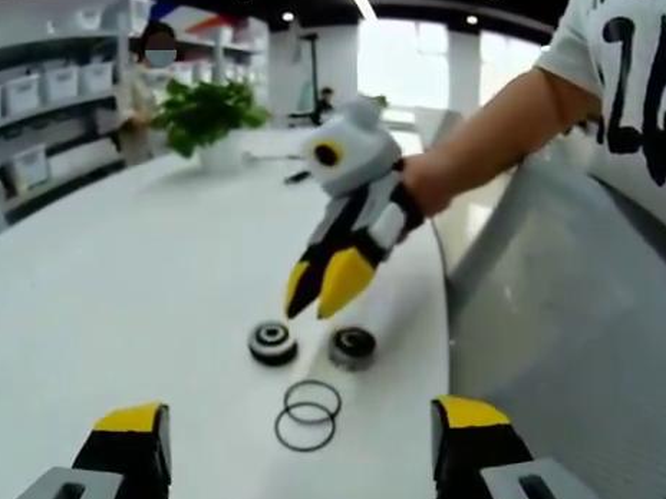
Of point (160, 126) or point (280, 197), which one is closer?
point (280, 197)

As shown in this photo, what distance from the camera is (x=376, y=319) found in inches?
12.00

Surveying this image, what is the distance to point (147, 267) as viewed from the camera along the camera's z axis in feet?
1.249

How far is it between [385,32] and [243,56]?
235.2 cm

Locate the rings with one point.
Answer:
[306, 415]

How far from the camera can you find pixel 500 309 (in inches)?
10.99

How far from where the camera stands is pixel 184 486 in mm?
138

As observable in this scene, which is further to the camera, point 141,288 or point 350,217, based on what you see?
point 141,288

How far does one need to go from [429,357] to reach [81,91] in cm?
252.9

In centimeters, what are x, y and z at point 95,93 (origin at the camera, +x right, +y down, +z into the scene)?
(-167.5, -118.6, 150.1)

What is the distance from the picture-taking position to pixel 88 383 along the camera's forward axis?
194mm

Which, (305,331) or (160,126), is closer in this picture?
(305,331)

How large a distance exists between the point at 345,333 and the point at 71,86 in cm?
241.5

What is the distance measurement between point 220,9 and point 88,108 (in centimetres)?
241.8

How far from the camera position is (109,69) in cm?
154.8

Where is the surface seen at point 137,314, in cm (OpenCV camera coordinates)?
(-22.2, 7.3, 29.0)

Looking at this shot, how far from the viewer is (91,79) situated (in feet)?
4.693

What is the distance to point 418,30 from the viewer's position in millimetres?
3860
